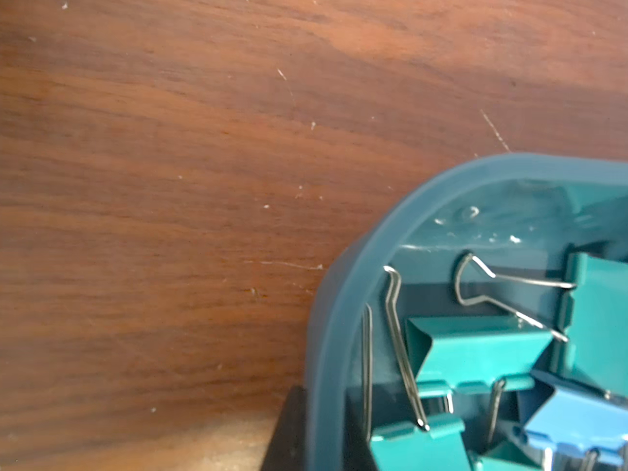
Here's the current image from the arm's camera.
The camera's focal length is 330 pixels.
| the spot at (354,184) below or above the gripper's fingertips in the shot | above |
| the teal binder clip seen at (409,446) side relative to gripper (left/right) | right |
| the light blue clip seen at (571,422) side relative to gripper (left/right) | right |
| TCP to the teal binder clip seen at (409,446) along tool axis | 0.2 inches |
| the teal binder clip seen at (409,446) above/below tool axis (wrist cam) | down 1.5 inches |
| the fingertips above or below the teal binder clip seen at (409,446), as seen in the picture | above |
